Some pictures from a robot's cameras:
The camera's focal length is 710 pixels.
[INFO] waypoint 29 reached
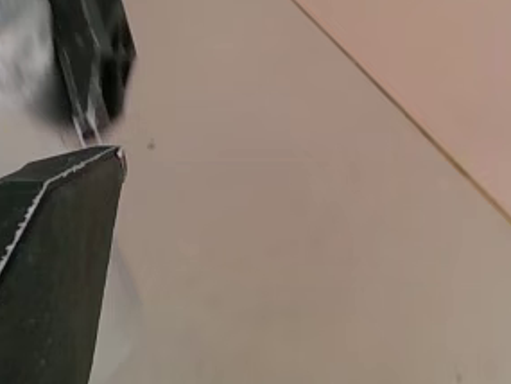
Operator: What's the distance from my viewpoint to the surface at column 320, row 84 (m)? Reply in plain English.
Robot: 0.474 m.
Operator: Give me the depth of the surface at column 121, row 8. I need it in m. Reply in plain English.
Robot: Roughly 0.169 m.
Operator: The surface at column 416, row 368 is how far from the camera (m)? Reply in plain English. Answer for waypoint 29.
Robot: Around 0.309 m.
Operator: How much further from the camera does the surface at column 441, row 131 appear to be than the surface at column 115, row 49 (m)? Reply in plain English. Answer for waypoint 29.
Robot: 0.264 m farther.
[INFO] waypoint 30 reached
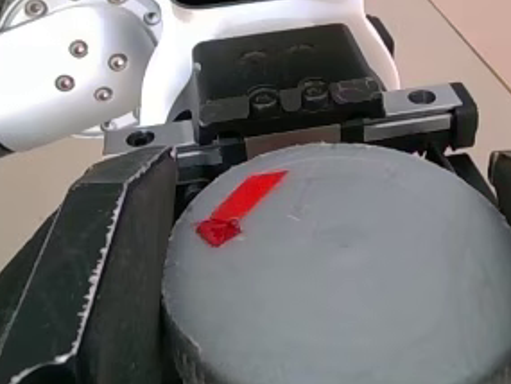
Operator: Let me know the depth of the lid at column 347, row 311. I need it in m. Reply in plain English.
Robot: The lid at column 347, row 311 sits about 0.083 m away.
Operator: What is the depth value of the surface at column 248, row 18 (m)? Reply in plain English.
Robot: Maybe 0.149 m.
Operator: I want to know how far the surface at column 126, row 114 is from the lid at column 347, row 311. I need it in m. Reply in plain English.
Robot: The distance is about 0.145 m.
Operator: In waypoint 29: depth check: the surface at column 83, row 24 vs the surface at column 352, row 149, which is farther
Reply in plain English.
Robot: The surface at column 352, row 149, I'd say.
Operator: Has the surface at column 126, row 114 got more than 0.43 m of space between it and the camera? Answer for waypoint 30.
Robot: no
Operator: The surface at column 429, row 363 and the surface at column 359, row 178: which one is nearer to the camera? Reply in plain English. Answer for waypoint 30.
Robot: Pretty sure it's the surface at column 429, row 363.
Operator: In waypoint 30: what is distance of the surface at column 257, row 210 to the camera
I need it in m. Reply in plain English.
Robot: Estimated at 0.097 m.
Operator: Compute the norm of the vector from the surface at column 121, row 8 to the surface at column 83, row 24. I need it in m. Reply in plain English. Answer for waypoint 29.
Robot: Looks like 0.019 m.
